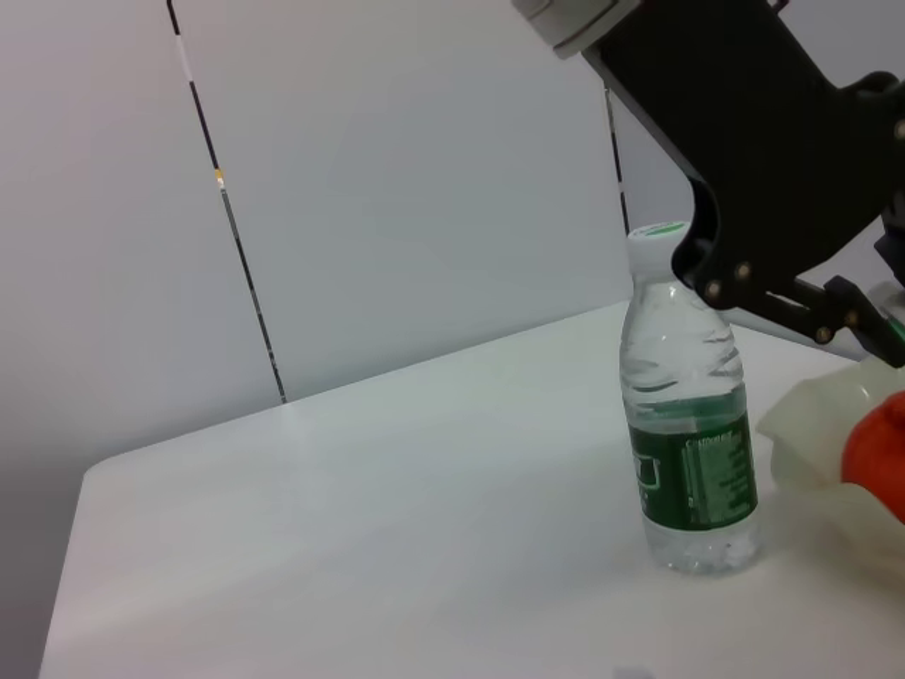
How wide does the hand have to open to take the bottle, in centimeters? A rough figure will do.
about 6 centimetres
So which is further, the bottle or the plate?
the plate
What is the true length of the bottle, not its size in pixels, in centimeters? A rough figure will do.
about 18 centimetres
